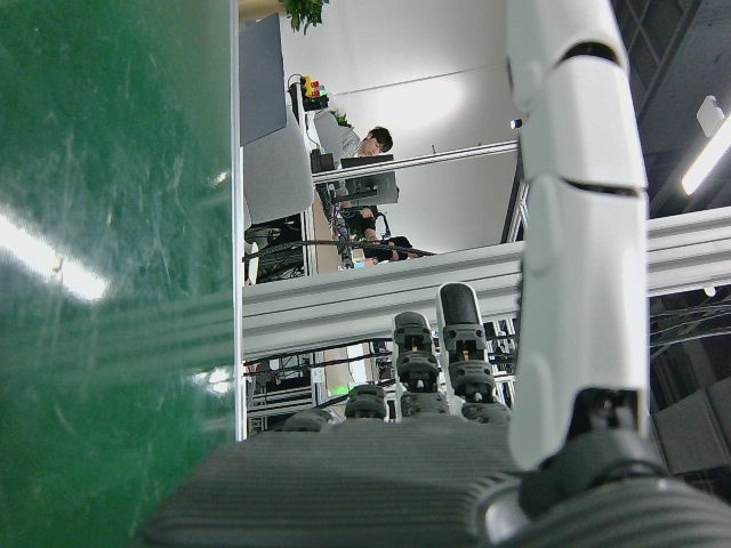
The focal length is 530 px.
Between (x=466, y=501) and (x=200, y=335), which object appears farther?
(x=200, y=335)

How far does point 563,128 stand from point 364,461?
5.8cm

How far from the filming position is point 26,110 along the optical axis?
14.6 centimetres

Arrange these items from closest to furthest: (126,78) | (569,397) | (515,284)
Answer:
(569,397), (126,78), (515,284)

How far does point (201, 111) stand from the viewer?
314 millimetres

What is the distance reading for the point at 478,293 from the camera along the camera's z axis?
0.451 m

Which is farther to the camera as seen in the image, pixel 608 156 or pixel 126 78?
pixel 126 78

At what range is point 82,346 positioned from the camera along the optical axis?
15.7 centimetres

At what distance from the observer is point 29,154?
5.67 inches

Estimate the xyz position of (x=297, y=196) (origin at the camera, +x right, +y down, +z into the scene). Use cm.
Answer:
(-25.1, -29.2, 191.2)

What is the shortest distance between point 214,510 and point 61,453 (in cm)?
8.6

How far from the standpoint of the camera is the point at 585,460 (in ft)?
0.203

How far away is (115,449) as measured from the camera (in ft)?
0.549

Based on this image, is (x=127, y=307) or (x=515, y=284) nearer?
(x=127, y=307)

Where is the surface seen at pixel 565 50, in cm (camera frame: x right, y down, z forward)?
(2.9, -3.3, 7.6)

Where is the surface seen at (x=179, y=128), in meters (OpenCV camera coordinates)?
(-0.096, -0.077, 0.271)

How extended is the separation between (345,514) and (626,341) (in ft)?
0.140

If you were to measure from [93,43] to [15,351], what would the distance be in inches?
4.86

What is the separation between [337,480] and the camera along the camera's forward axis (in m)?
0.079

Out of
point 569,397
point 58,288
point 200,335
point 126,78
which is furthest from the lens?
point 200,335

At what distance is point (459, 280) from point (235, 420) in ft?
0.780

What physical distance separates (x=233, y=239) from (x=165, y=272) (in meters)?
0.114

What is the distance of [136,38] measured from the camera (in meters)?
0.233
